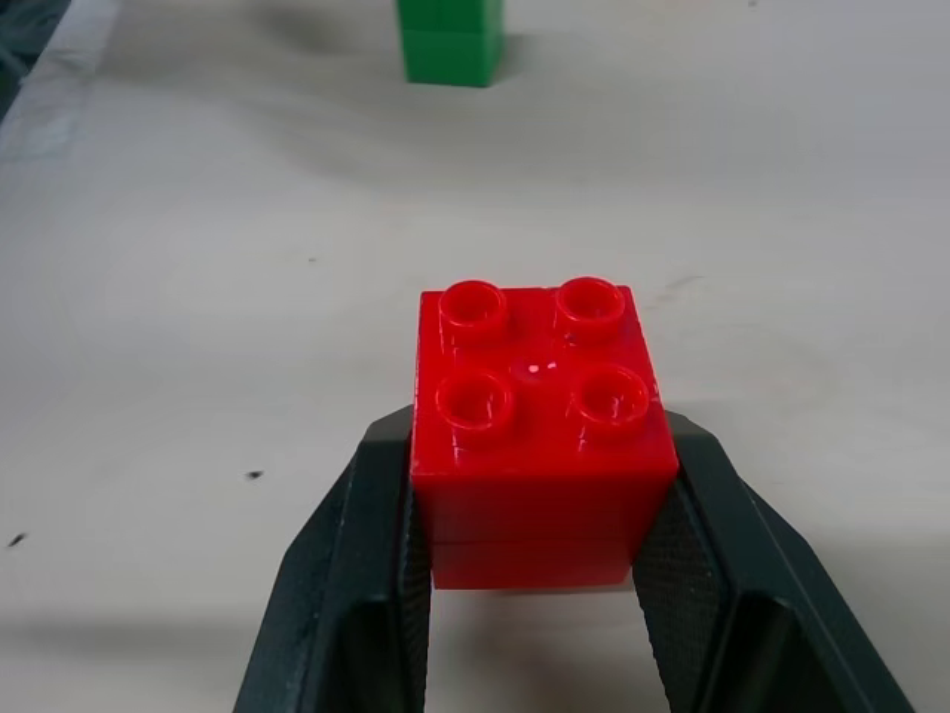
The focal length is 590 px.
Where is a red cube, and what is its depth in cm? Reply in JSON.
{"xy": [542, 464], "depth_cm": 6.8}
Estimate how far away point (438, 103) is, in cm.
20.7
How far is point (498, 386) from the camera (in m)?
0.071
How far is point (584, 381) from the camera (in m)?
0.071
